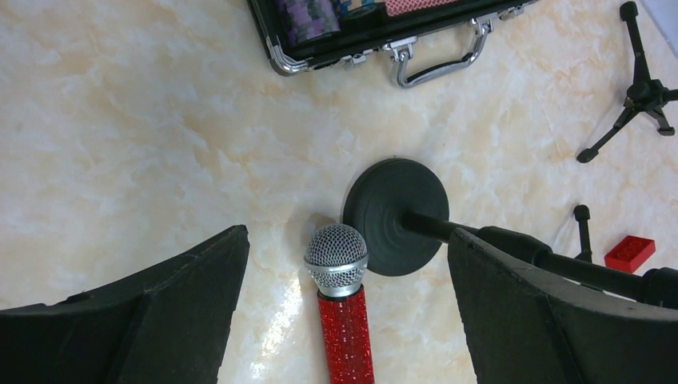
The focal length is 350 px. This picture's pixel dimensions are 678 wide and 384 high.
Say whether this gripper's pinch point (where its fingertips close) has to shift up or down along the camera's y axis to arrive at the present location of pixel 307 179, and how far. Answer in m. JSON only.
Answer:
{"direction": "up", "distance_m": 0.030}

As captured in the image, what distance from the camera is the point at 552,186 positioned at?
42.4 cm

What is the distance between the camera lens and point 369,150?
0.310m

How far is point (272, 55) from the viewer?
0.235 meters

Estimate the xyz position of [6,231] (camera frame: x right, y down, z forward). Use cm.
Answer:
(-20.6, 2.4, 20.9)

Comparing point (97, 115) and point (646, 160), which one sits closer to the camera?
point (97, 115)

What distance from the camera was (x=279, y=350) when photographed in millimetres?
292

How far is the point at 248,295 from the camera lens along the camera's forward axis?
27.6cm

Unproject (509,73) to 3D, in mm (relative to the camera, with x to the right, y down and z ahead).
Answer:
(180, -129, 374)

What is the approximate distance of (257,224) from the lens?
0.273 m

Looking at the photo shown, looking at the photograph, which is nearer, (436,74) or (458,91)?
(436,74)

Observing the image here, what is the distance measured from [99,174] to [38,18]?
3.80 inches

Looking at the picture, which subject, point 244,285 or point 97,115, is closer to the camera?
point 97,115

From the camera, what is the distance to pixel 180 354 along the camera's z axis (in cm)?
9.0

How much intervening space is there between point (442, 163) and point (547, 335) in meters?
0.283

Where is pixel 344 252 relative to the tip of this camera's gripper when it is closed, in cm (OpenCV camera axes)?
(0.0, 2.5, 10.7)

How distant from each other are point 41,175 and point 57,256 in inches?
2.07

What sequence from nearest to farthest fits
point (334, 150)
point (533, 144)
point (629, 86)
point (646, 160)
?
point (334, 150), point (533, 144), point (629, 86), point (646, 160)

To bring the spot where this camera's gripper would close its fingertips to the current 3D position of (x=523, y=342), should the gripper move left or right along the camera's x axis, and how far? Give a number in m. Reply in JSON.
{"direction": "right", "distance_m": 0.045}

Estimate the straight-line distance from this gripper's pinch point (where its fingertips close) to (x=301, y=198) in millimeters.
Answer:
143

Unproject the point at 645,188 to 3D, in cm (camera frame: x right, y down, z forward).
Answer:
(45.8, -0.6, 51.9)

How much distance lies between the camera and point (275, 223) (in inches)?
11.02

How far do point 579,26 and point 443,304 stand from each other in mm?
372

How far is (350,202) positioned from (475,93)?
180 mm

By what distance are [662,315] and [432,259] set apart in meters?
0.298

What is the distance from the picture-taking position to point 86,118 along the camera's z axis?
22.0 cm

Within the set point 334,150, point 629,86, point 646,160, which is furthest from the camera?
point 646,160
